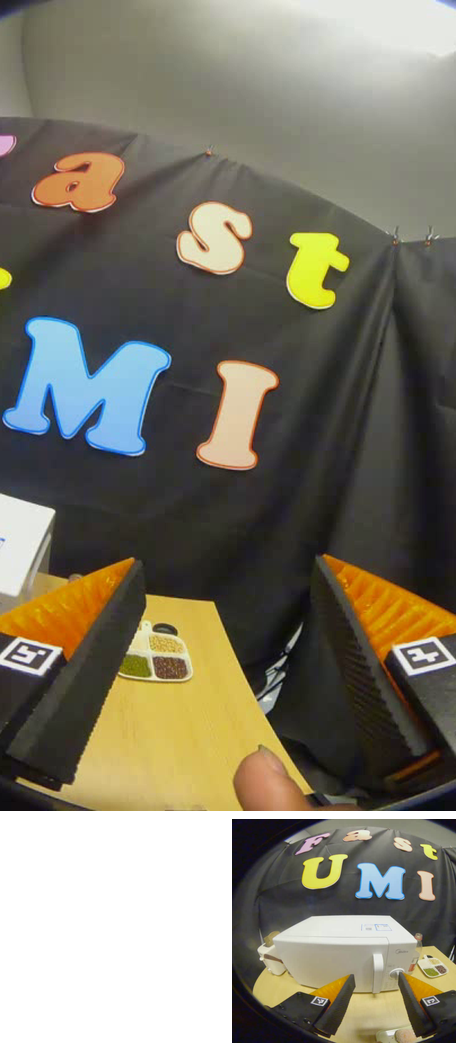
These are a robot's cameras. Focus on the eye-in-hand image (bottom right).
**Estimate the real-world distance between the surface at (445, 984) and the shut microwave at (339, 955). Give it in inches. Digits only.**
19

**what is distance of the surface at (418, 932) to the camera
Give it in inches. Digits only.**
25

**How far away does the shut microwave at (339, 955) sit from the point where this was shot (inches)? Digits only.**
9

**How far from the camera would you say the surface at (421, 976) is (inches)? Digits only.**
12

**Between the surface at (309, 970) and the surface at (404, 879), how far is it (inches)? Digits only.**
33

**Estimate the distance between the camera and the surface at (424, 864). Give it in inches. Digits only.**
17

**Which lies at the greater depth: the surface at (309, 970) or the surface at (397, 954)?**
surface at (309, 970)

